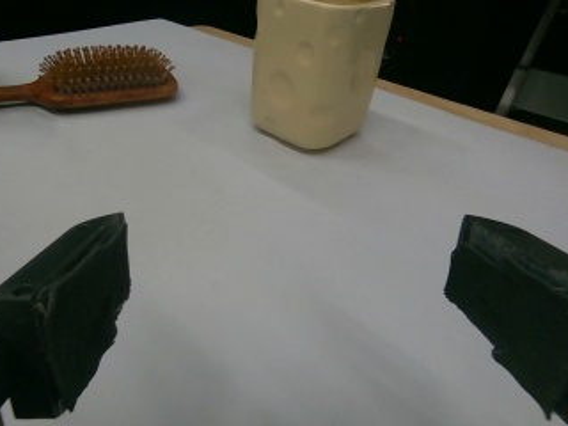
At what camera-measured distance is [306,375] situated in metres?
0.166

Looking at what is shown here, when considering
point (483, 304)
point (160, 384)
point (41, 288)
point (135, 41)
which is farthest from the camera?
point (135, 41)

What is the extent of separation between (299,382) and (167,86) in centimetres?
30.4

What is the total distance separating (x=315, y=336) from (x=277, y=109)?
0.192 m

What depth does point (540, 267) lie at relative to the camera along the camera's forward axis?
7.3 centimetres

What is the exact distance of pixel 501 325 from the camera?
0.269ft

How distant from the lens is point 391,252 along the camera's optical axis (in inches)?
9.27

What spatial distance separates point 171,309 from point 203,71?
0.352 metres

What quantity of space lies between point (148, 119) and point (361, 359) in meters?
0.274

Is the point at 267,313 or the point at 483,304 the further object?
the point at 267,313

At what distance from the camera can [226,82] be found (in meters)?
0.436

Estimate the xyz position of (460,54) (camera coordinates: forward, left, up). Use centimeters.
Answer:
(161.5, -70.7, 64.1)

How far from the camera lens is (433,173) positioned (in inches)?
12.55

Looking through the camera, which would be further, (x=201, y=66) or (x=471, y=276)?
(x=201, y=66)

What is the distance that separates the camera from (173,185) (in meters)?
0.265

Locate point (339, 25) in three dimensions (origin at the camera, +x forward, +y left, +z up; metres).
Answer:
(0.257, -0.036, 0.123)

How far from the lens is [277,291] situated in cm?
20.1
